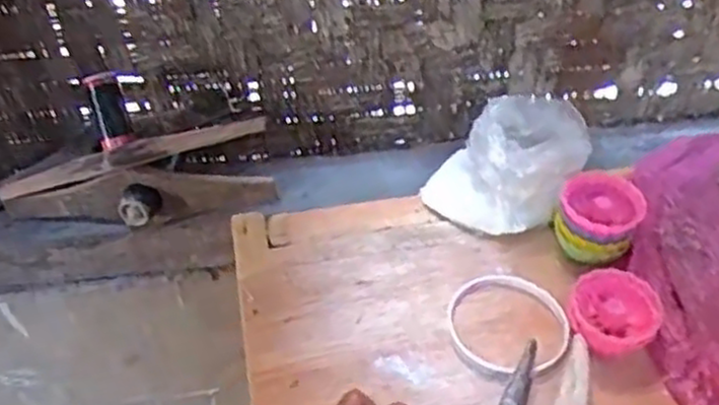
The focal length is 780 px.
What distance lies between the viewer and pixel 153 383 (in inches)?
38.85

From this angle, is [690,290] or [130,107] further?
[130,107]

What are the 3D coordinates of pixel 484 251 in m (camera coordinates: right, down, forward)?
(0.104, 0.041, 0.652)

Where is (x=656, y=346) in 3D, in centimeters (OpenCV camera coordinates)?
(21.5, 10.4, 56.8)

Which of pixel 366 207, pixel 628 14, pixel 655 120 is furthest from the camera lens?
pixel 655 120

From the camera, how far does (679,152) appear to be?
0.729 m

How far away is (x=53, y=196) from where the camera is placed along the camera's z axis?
851 mm

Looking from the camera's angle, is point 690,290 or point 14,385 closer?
point 690,290

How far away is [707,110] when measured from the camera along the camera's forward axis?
0.962 m

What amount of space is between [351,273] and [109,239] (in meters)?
0.346

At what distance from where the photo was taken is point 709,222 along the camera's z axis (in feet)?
2.108

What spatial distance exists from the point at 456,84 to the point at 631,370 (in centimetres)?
43.7

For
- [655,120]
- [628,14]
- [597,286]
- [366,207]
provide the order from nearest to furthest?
[597,286] < [366,207] < [628,14] < [655,120]

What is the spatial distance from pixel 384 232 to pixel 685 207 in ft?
0.826

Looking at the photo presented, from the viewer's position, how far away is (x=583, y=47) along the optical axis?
0.879 meters

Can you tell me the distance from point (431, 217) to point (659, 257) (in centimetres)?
18.9

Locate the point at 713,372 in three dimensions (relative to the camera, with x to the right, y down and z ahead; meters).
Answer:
(0.242, 0.116, 0.539)

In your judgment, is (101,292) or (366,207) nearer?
(366,207)

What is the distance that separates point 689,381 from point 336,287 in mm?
266

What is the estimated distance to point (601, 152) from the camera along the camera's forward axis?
879 mm

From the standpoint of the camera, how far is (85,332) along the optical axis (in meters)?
0.920

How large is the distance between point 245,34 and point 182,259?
0.856 feet

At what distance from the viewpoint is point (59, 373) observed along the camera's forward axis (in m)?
0.963
